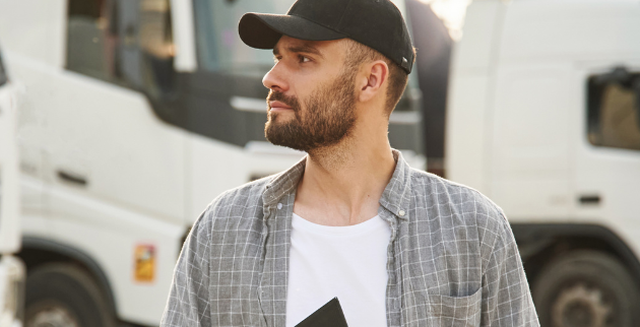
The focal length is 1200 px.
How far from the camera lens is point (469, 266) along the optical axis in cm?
232

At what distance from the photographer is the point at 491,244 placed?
2.33 meters

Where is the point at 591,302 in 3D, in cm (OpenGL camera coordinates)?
(228, -116, -1011)

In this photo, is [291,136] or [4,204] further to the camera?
[4,204]

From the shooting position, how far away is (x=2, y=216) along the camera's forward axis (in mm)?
6182

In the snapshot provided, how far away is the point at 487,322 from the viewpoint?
92.3 inches

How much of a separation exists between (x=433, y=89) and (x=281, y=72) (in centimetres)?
1035

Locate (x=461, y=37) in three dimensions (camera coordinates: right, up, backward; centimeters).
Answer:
(124, 111, -1061)

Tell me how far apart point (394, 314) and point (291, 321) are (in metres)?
0.20

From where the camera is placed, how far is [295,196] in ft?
8.03

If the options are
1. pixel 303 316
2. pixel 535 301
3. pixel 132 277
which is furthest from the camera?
pixel 535 301

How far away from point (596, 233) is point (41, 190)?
4726mm

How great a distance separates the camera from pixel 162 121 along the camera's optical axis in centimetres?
723

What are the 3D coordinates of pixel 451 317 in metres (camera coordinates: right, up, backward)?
(0.25, -0.30, -2.30)

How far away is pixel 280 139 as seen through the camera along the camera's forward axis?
7.80 ft

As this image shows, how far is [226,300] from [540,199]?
815cm

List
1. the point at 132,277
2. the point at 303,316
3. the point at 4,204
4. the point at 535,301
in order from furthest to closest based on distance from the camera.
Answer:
the point at 535,301
the point at 132,277
the point at 4,204
the point at 303,316

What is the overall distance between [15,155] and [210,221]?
13.3 ft

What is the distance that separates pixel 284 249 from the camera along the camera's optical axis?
2337mm

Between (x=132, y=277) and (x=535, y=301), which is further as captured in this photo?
(x=535, y=301)

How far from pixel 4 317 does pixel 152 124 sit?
5.26ft

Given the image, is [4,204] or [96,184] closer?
[4,204]

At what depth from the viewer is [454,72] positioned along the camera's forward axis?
10648mm
